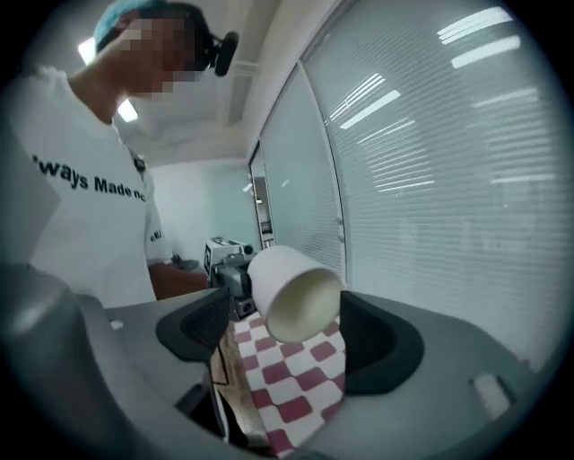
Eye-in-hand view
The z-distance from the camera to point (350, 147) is 0.599 m.
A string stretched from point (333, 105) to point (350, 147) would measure 0.300 m.
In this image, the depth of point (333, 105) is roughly 0.605 m.
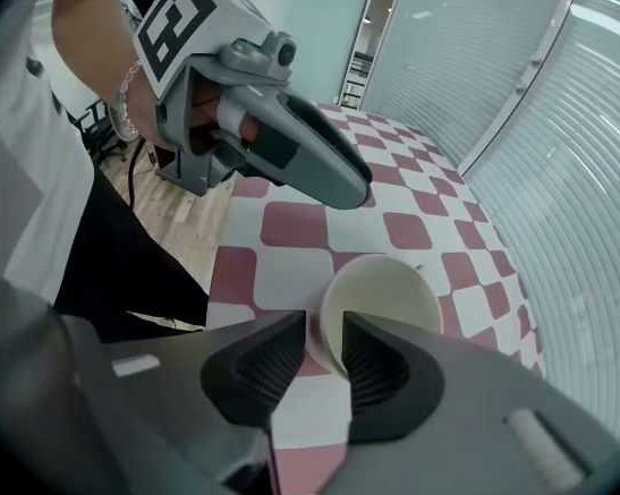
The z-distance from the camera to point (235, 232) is 0.229 m.
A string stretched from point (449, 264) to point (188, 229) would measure 1.473 m.
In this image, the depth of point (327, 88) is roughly 1.822 m.
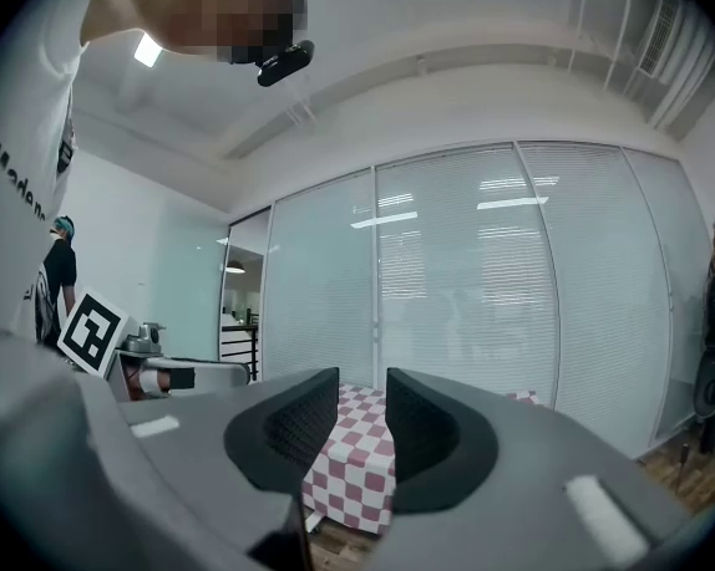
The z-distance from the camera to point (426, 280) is 1.191 m.
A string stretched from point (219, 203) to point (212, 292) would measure 1.366 m.
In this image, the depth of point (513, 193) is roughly 0.983 m.
